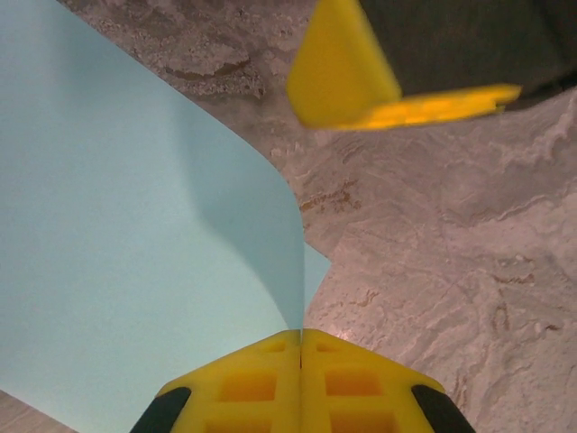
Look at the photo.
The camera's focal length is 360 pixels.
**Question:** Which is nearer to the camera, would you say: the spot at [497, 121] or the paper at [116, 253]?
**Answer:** The paper at [116, 253], I think.

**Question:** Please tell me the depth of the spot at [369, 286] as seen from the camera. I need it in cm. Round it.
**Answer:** Roughly 17 cm from the viewpoint.

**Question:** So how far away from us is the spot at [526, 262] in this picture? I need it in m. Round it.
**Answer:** Estimated at 0.21 m.

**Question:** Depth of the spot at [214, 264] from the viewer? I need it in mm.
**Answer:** Somewhere near 138 mm.

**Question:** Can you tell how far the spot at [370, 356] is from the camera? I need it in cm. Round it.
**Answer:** Approximately 7 cm.

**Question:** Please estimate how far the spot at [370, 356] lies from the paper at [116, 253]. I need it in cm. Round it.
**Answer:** roughly 10 cm

